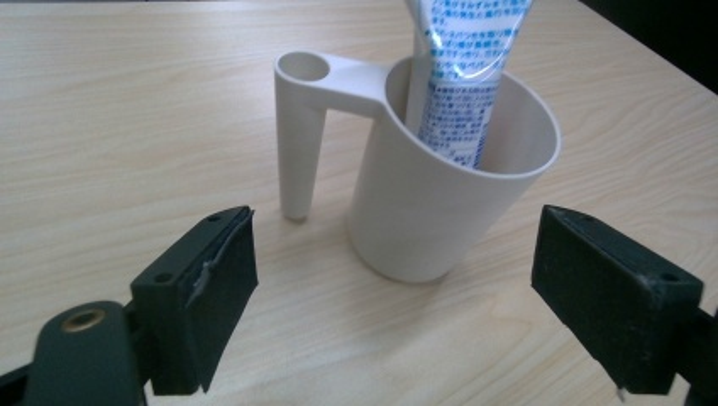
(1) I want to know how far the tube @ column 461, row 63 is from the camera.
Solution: 12.8 centimetres or so.
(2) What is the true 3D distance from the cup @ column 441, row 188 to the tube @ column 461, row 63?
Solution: Estimated: 4.4 centimetres.
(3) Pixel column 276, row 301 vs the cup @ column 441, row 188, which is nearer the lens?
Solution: The cup @ column 441, row 188, it seems.
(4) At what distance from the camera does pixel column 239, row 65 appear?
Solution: Close to 29.0 centimetres.
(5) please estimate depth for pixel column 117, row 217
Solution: Somewhere near 19.4 centimetres.
